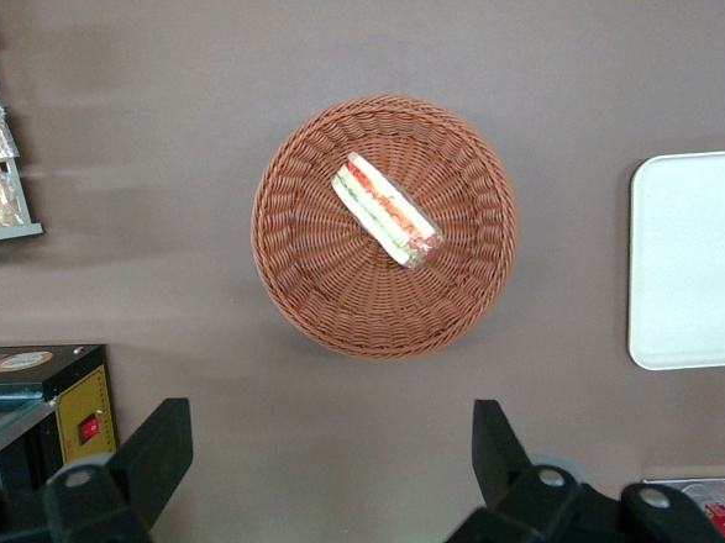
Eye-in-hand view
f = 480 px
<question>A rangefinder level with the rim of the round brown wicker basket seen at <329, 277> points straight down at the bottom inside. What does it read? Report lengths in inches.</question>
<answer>Roughly 2 inches.</answer>
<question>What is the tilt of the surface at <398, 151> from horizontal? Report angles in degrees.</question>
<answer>Roughly 3 degrees.</answer>
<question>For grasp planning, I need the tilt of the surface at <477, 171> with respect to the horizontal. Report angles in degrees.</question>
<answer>Roughly 64 degrees.</answer>
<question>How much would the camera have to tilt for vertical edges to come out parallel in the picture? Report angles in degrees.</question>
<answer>Roughly 78 degrees.</answer>
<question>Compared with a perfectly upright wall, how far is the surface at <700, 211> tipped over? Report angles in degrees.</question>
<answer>Roughly 89 degrees.</answer>
